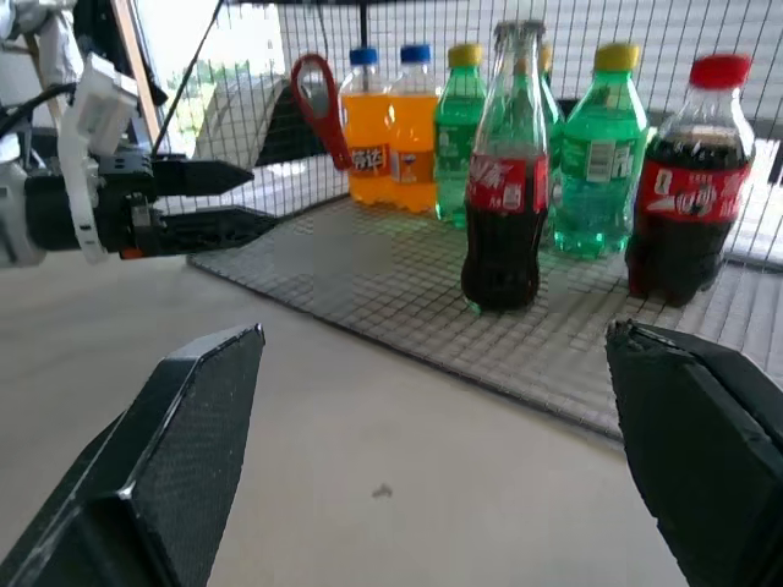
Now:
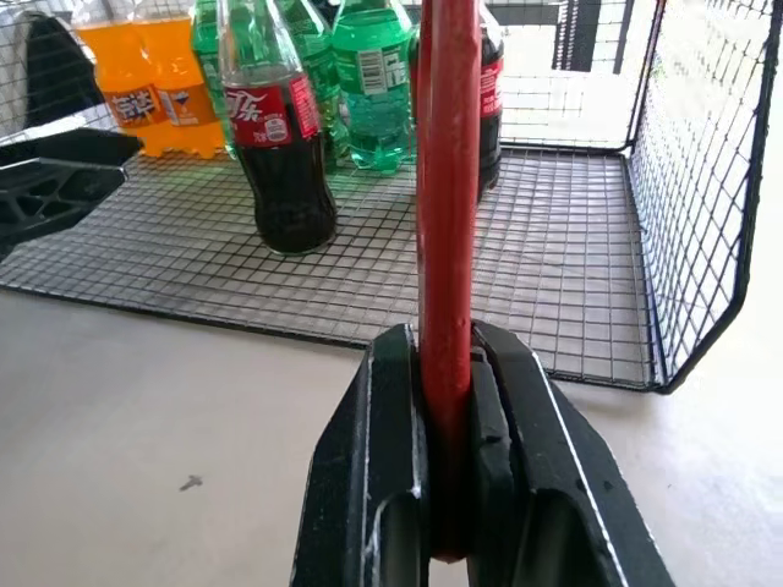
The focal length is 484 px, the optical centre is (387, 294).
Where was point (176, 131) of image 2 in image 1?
[394, 186]
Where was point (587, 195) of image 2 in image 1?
out of view
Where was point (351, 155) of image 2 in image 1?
[553, 235]
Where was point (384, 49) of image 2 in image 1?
[618, 142]
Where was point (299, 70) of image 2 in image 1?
[544, 150]
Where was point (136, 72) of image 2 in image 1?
[376, 133]
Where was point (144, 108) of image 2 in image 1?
[374, 163]
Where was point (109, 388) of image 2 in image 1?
[316, 388]
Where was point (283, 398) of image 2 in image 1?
[473, 441]
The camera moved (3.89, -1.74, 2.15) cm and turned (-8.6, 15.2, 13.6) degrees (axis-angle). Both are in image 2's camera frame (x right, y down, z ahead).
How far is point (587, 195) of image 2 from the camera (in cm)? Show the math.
In image 1: out of view, so can't triangulate
Depth: about 34.4 cm
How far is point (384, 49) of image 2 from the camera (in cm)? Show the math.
In image 1: (618, 142)
Lens distortion: small
Without the rotation = (618, 142) rotated by (8.6, -15.2, -13.6) degrees = (437, 38)
Shift in x = 437 - 384 = 53 px
Pixels from centre = 437 - 387 = 50 px
Depth = (focal length * move right - pixels from centre * move ahead) / shift = (484 * 3.89 - 50 * 2.15) / 53 = (1882.76 - 107.5) / 53 = 1775.26 / 53 = 33.5 cm
